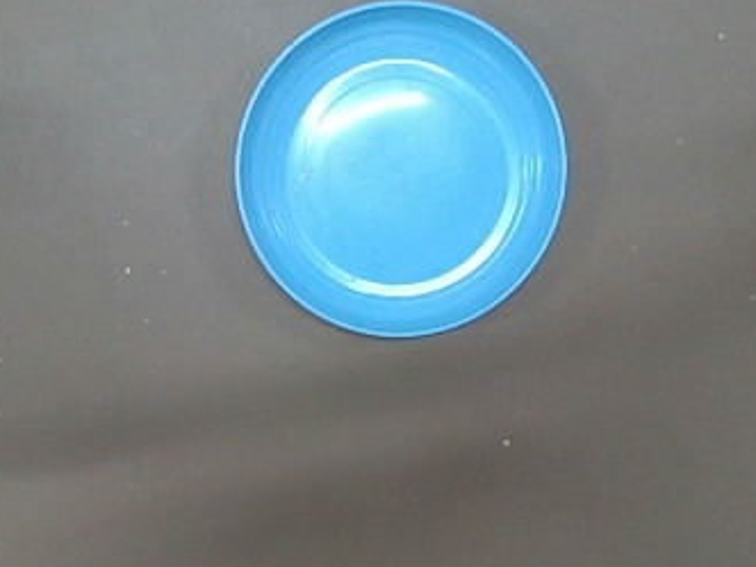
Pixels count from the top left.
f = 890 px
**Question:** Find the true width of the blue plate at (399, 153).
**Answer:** 198 millimetres.

